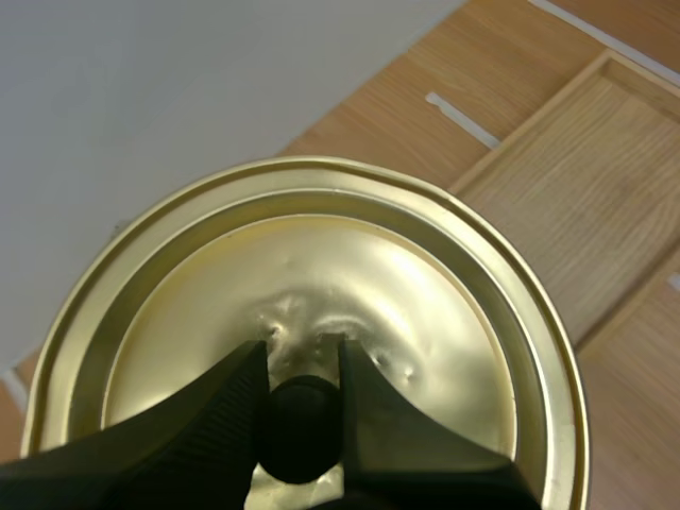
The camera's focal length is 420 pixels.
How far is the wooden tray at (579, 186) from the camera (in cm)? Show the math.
Actual size ≈ 15.0 cm
Opposite edges: (536, 113), (662, 256)
Size in the image = √((662 − 536)² + (256 − 113)²) = 191 px
Depth = focal length × actual size / size in the image = 420 × 15.0 / 191 = 33.0 cm
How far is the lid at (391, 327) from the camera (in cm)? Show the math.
Actual size ≈ 15.5 cm
Opposite edges: (71, 295), (569, 346)
Size in the image = √((569 − 71)² + (346 − 295)²) = 501 px
Depth = focal length × actual size / size in the image = 420 × 15.5 / 501 = 13.0 cm
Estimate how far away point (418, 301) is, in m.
0.14
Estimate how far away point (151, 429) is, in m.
0.07
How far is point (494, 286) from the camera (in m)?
0.13
